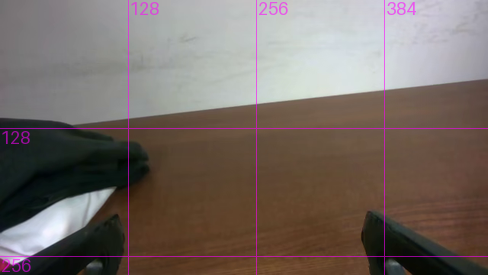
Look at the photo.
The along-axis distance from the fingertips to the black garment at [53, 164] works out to 15.9 cm.
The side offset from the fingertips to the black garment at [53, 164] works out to 21.1 cm to the left.
